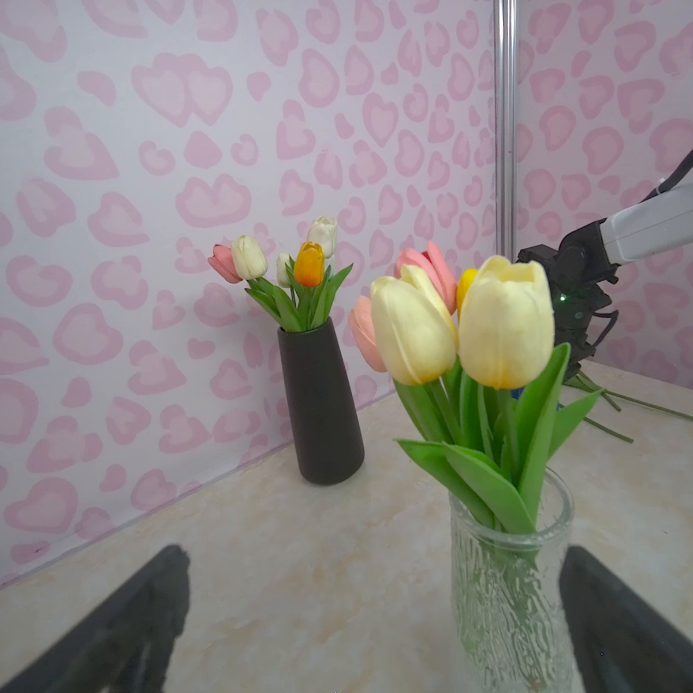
Copying the photo's arrangement of the yellow tulip @ <505, 328> and the black vase onto a shelf, which side would the yellow tulip @ <505, 328> occupy, left or right?
Answer: right
Which piece, right or left, would the black vase land in if the picture were sliced top to bottom at a point between the black vase and the green leaf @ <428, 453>?
Answer: left
Sorting items by how far they are from the camera, farthest first, does the black vase come after the green leaf?
Answer: no
With a left-right mirroring error, which side of the gripper would the yellow tulip @ <505, 328> show up on in the camera image, left or right?
Answer: left
Using top-left origin pixel coordinates, which of the green leaf or the yellow-cream tulip @ <416, 338> has the minimum vertical coordinate?
Answer: the yellow-cream tulip
